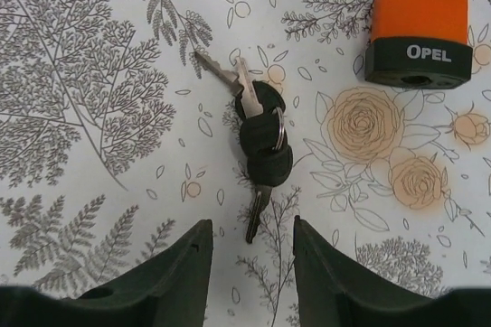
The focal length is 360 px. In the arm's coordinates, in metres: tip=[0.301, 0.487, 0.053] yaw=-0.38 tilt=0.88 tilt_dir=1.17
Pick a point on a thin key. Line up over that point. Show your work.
Thin key: pixel (261, 201)
Where the gripper would land: (251, 219)
Error right in the picture ≈ 0.005 m
Error up in the picture ≈ 0.009 m
Picture right, in the arm's axes = (cos(yaw), sin(yaw)) = (cos(-0.38), sin(-0.38)) = (0.929, -0.371)
Picture up, in the arm's axes = (-sin(yaw), cos(yaw)) = (0.371, 0.929)
Move = error right · picture right + error up · picture up = 0.005 · (0.929, -0.371) + 0.009 · (0.371, 0.929) = (0.008, 0.007) m
New position = tip + move = (0.301, 0.487) + (0.008, 0.007) = (0.309, 0.494) m
Length of the move = √(0.008² + 0.007²) = 0.011 m
Lined up before moving (within 0.02 m)? 0.011 < 0.02, so yes
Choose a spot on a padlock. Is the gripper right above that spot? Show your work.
Padlock: pixel (419, 50)
Where the gripper would land: (251, 219)
Error right in the picture ≈ 0.074 m
Error up in the picture ≈ 0.077 m
Picture right, in the arm's axes = (cos(yaw), sin(yaw)) = (cos(-0.38), sin(-0.38)) = (0.929, -0.371)
Picture up, in the arm's axes = (-sin(yaw), cos(yaw)) = (0.371, 0.929)
Move = error right · picture right + error up · picture up = 0.074 · (0.929, -0.371) + 0.077 · (0.371, 0.929) = (0.097, 0.044) m
New position = tip + move = (0.301, 0.487) + (0.097, 0.044) = (0.398, 0.531) m
Length of the move = √(0.097² + 0.044²) = 0.107 m
Lined up (within 0.02 m)? 0.107 ≥ 0.02, so no
